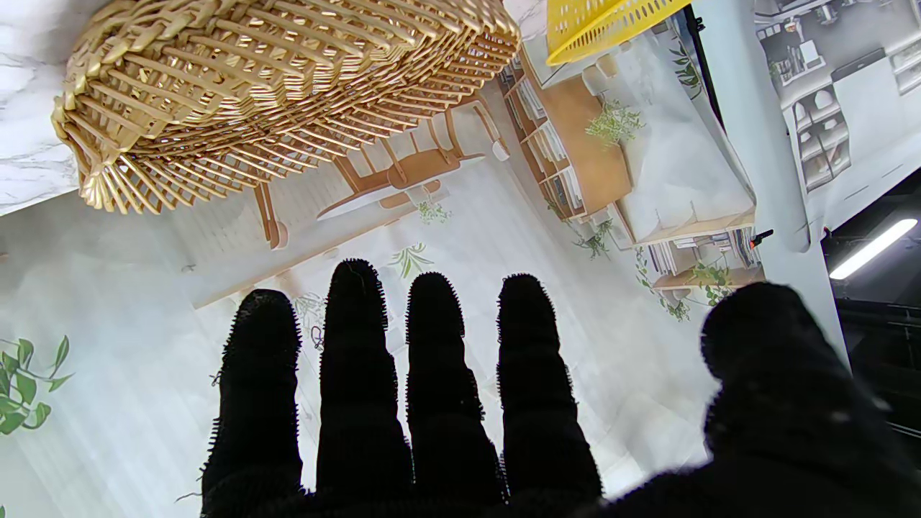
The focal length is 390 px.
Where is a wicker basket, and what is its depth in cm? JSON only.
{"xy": [228, 91], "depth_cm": 17.5}
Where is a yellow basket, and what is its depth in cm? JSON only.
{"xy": [590, 24], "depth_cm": 33.0}
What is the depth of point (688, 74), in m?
1.178
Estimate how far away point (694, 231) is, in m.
1.142
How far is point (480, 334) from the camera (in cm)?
77.7
